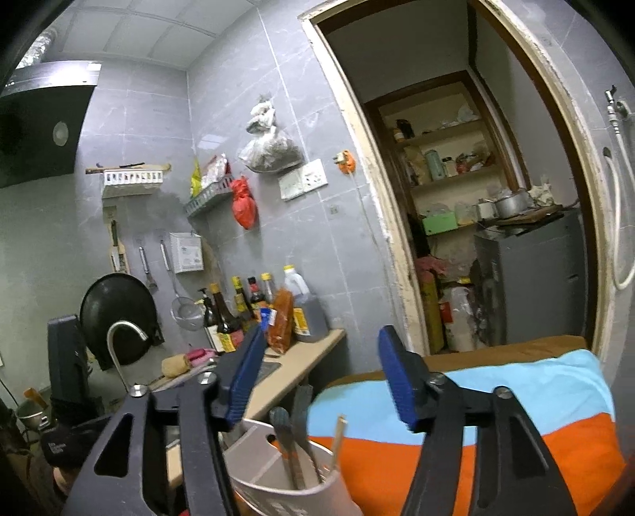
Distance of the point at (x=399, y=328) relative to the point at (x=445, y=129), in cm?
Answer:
Between the point at (x=445, y=129) and the point at (x=399, y=328), the distance is 163.6 cm.
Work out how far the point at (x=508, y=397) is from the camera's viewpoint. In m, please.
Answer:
Relative to the camera, the point at (x=508, y=397) sits at a depth of 0.060 m.
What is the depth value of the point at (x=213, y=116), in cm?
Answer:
The point at (x=213, y=116) has a depth from the camera of 90.2 cm.
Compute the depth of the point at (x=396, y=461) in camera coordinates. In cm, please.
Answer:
The point at (x=396, y=461) appears at a camera distance of 22.2 cm.
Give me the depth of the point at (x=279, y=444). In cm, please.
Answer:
From where the picture was taken, the point at (x=279, y=444) is about 18.0 cm away.
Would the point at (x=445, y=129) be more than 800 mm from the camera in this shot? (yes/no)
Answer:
yes
